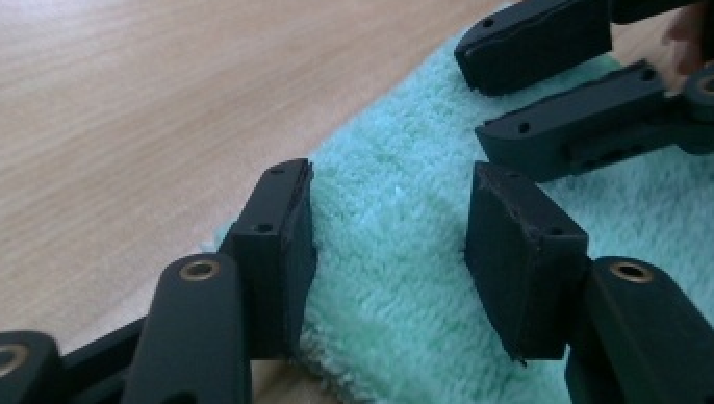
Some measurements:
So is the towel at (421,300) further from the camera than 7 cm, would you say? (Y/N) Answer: Y
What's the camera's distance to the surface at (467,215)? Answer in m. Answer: Roughly 0.106 m.
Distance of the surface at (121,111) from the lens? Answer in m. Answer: Looks like 0.125 m.
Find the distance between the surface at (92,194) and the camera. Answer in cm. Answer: Depth: 11.2 cm.
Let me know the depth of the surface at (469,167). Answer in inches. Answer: 4.6 in, roughly.
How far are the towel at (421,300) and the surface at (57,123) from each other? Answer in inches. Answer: I get 4.1 in.
